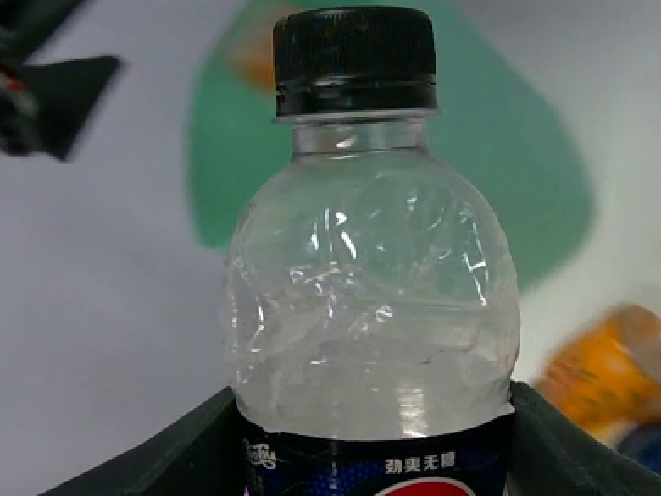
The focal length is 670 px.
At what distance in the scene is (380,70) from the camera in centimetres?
11.7

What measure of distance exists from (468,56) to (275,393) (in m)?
0.35

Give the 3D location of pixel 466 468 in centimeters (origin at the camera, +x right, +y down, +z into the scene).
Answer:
(2.3, 3.8, 11.1)

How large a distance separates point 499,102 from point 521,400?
1.151ft

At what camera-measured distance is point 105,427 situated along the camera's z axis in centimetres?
77.0

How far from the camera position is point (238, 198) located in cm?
52.2

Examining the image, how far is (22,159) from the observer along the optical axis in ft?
2.22

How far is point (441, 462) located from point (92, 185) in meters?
0.67

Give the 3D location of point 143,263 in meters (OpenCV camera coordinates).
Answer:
(-0.203, 0.018, 0.759)

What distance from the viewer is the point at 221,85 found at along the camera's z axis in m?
0.56

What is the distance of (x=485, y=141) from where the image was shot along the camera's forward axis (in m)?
0.43

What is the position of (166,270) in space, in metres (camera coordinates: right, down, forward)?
(-0.181, 0.026, 0.774)

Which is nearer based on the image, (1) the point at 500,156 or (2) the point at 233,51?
(1) the point at 500,156

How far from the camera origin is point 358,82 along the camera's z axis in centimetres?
11.7

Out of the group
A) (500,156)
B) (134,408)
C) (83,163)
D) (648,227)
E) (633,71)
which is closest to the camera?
(500,156)

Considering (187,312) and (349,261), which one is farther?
(187,312)

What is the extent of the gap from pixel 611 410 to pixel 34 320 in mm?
567

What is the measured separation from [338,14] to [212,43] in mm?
673

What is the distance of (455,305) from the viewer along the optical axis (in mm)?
114

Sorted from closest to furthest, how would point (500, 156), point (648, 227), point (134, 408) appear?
point (500, 156)
point (648, 227)
point (134, 408)

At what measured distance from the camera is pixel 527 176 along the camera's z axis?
18.39 inches

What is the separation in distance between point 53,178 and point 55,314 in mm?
139
